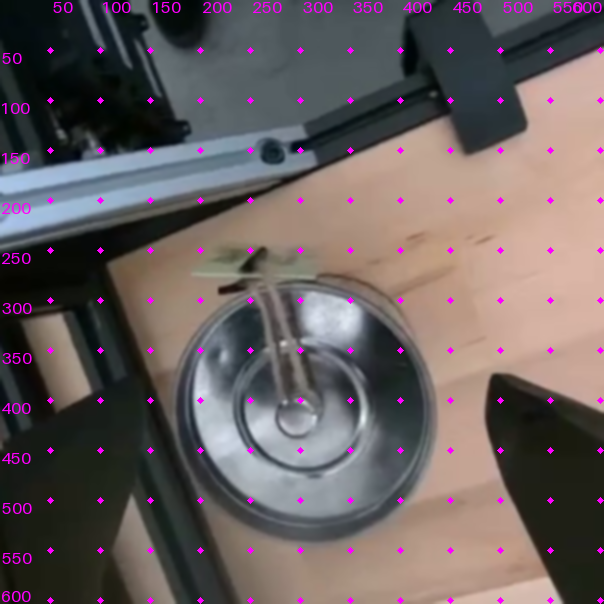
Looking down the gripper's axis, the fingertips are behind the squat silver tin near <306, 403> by 38mm.
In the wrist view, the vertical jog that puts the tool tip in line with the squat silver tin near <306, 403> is 23mm down.
